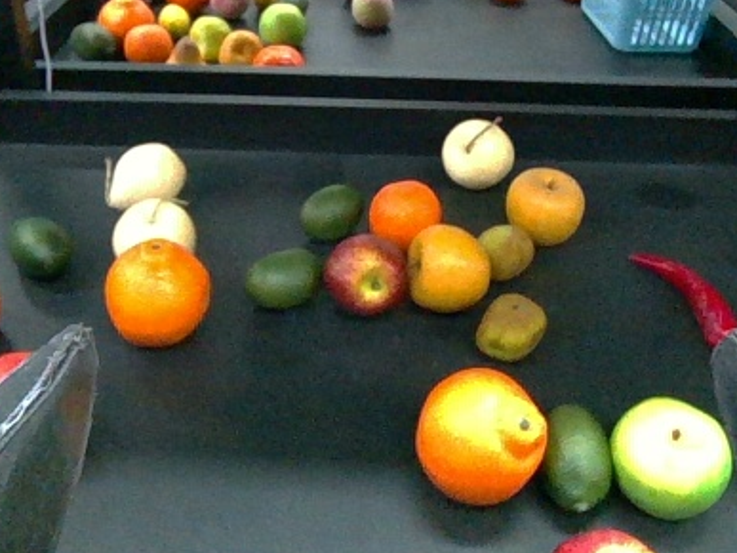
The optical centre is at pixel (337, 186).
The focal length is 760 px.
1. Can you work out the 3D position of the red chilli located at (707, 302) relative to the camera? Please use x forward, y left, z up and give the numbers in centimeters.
(72.1, -35.4, -11.0)
